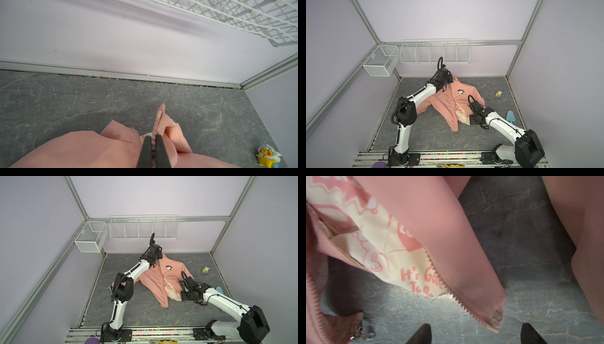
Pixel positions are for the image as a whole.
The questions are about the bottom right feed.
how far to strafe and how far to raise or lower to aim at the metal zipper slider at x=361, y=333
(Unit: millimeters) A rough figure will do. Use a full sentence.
For the TCP to aim directly at the metal zipper slider at x=361, y=333, the required in-plane correction is 132 mm to the left and 64 mm down.
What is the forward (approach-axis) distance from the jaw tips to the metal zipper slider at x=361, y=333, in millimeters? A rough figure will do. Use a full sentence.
Depth-wise, along the approach, the metal zipper slider at x=361, y=333 lies in front of the fingers by 44 mm.
